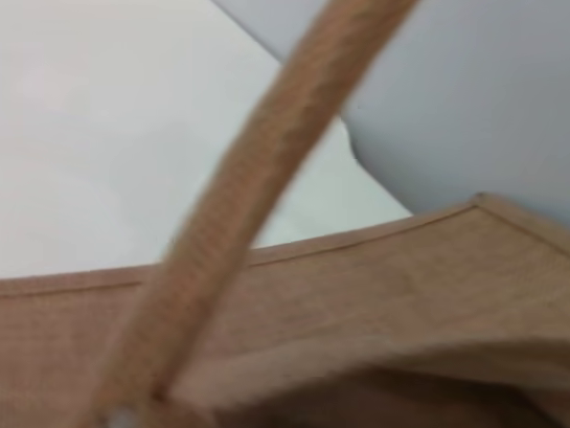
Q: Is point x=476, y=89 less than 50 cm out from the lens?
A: Yes.
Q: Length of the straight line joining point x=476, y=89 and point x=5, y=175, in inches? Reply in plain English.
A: Point x=476, y=89 and point x=5, y=175 are 11.8 in apart.
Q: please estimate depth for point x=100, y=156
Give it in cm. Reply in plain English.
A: Looking through the camera, point x=100, y=156 is about 42.7 cm away.
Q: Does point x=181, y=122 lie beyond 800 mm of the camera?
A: No.
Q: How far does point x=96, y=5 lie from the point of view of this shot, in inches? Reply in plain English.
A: In camera coordinates, point x=96, y=5 has a depth of 23.1 in.
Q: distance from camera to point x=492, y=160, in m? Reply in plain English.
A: From the viewpoint of this photo, point x=492, y=160 is 0.410 m away.
